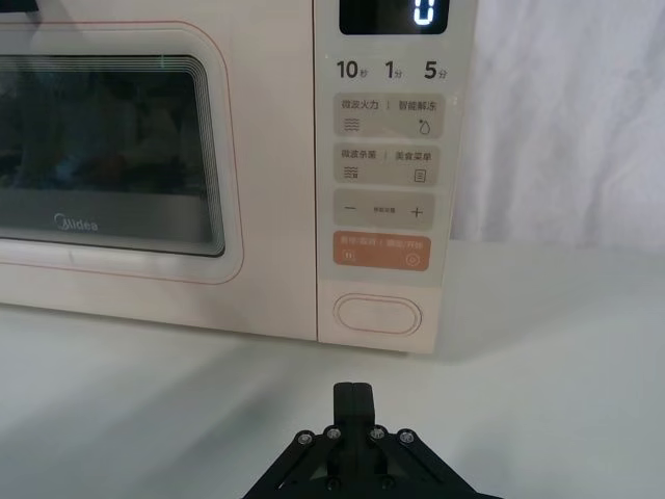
<question>the depth at the button?</question>
<answer>26.9 cm</answer>
<question>What is the maximum extent of the button?</question>
<answer>5.7 cm</answer>
